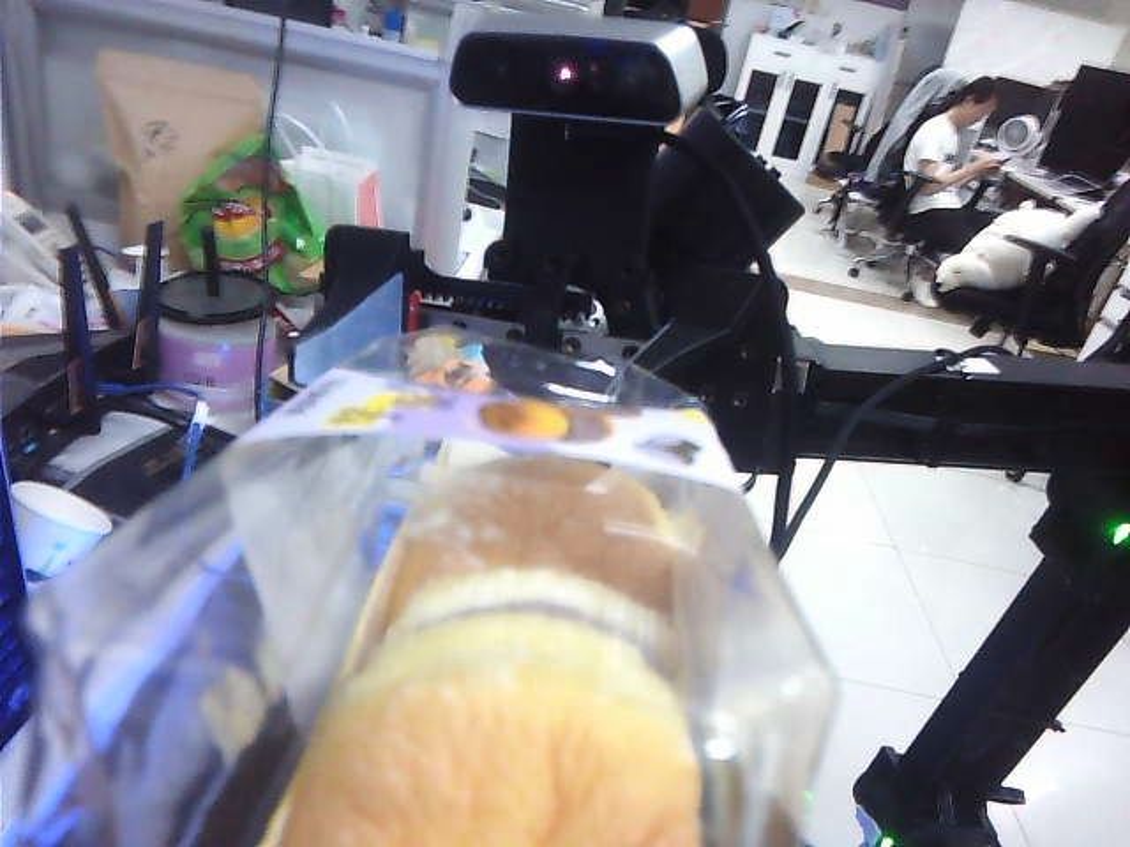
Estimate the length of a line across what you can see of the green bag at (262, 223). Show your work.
Physical size ~ 15.5 cm
Opposite edges: (196, 268), (300, 198)
Apparent size = sqrt((300 - 196)**2 + (268 - 198)**2) = 125 px
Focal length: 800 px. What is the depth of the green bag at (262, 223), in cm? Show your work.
Distance from the camera = focal length * physical size / apparent size = 800 * 15.5 / 125 = 99.2 cm
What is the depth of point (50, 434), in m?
0.722
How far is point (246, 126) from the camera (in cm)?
102.4
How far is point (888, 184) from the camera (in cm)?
461.9
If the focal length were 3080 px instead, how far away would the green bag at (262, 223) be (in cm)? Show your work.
Distance from the camera = focal length * physical size / apparent size = 3080 * 15.5 / 125 = 381.9 cm
